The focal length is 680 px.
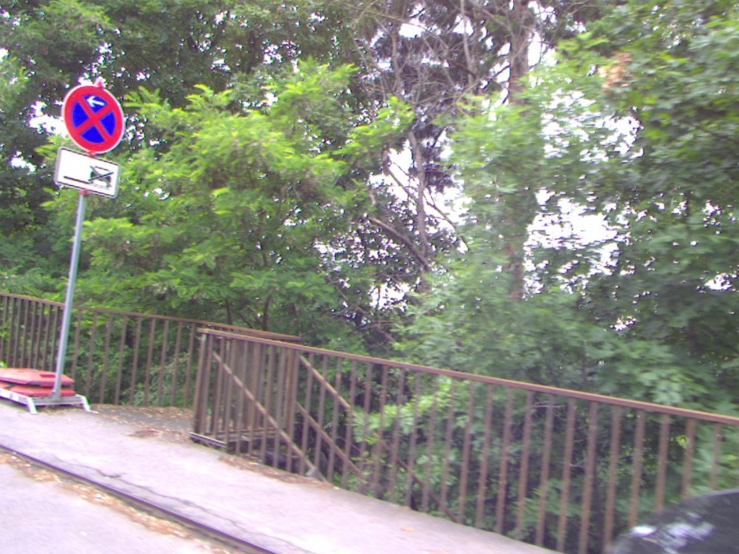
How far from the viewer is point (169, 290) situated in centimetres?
779

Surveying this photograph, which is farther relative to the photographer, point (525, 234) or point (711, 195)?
point (525, 234)

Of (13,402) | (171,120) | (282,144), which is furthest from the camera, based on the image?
(171,120)

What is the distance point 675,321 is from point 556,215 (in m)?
1.18

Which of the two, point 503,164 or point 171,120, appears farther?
point 171,120

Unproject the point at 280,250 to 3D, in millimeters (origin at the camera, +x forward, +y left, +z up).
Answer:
(9852, 1218, 336)

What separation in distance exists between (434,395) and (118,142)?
12.6ft

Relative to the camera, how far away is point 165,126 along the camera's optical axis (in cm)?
889

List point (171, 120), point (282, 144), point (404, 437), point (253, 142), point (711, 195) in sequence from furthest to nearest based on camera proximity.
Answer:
point (171, 120) → point (282, 144) → point (253, 142) → point (404, 437) → point (711, 195)

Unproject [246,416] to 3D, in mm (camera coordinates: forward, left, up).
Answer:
(6248, 1097, -1222)

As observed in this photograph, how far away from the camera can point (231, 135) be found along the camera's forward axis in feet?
24.3

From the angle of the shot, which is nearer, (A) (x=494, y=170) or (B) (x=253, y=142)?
(A) (x=494, y=170)

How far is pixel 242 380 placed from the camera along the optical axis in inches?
254

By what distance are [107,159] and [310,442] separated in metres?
12.6

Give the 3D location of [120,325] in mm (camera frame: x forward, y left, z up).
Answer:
(8336, 2867, -558)

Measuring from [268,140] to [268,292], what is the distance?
1.62 m

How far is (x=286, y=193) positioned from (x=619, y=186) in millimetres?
4230

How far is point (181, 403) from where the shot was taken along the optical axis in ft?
28.8

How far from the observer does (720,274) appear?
179 inches

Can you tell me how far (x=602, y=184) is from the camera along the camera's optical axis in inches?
249

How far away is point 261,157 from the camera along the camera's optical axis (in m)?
7.34

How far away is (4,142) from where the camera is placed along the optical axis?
44.5ft

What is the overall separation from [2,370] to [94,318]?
1060 mm
